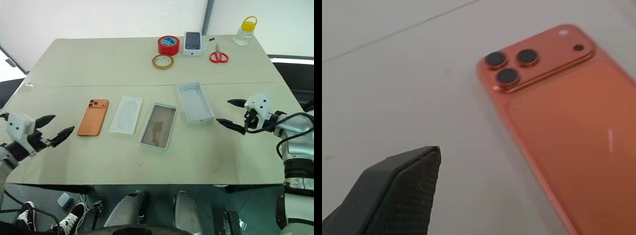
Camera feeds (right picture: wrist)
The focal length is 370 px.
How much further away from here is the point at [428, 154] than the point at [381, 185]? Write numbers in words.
Twenty-four millimetres

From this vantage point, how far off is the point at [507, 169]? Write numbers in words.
One hundred eighty-eight millimetres

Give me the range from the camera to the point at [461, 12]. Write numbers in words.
Three hundred three millimetres

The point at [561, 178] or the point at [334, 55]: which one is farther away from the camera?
The point at [334, 55]

